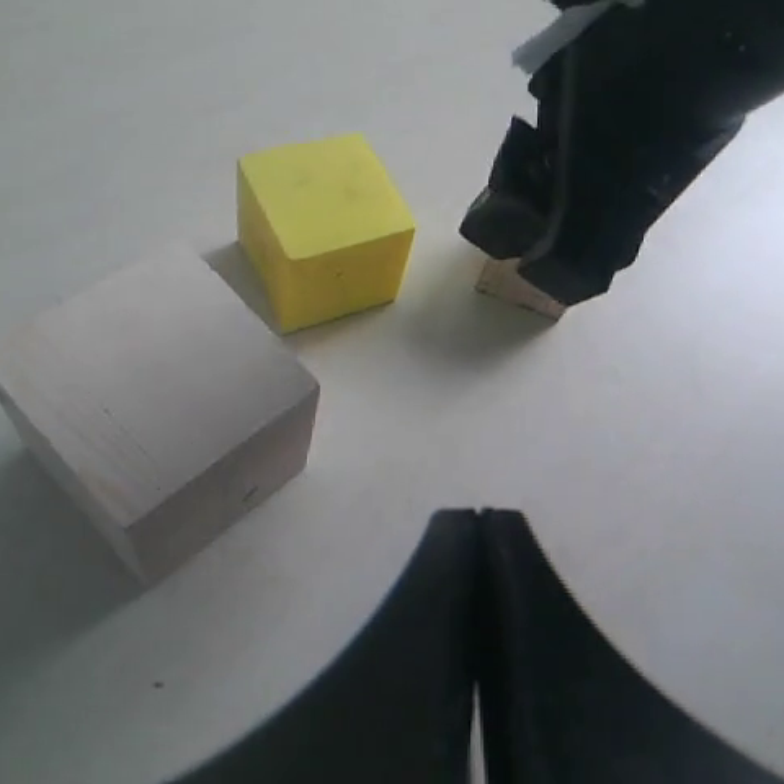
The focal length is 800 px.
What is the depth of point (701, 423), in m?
0.416
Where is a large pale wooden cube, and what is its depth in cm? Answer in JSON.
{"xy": [155, 402], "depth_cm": 26.7}
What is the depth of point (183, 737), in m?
0.292
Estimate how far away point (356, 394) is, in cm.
37.7
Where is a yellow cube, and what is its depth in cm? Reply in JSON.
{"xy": [322, 224], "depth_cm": 34.5}
